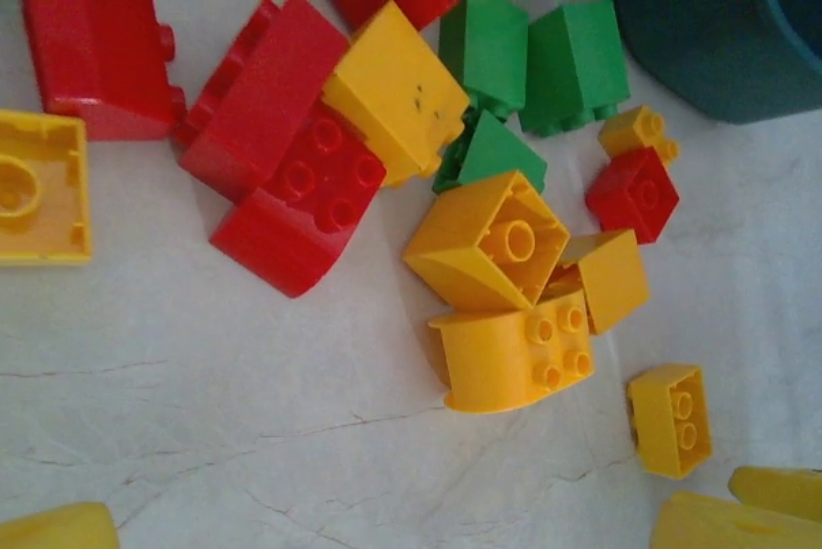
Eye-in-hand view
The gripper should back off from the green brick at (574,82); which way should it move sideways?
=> left
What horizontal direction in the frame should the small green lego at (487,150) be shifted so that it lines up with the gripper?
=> left
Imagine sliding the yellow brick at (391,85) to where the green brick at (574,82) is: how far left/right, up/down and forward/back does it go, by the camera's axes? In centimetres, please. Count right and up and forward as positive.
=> [7.0, 2.3, 4.6]
